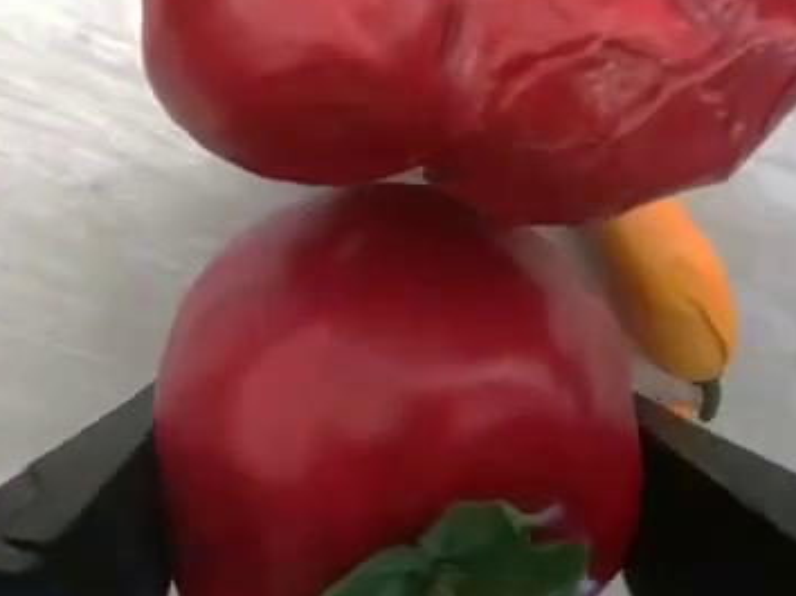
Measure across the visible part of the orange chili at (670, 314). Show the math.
True span: about 1.7 cm
Opposite edges: (633, 332), (729, 288)
Apparent span = sqrt((729 - 633)^2 + (332 - 288)^2) = 106 px
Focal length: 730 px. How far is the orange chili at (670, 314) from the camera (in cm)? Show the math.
Depth = focal length * true span / apparent span = 730 * 1.7 / 106 = 11.7 cm
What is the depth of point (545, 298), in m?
0.084
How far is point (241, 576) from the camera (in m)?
0.082
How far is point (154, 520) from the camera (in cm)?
8.1
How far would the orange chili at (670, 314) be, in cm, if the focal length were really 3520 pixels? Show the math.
Depth = focal length * true span / apparent span = 3520 * 1.7 / 106 = 56.5 cm
